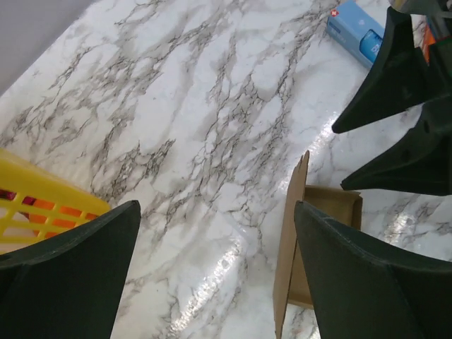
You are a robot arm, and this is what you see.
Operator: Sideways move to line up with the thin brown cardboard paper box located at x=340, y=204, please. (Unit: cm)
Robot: Right by 14.6 centimetres.
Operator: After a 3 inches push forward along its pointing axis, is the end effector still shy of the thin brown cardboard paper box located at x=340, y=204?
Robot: Yes.
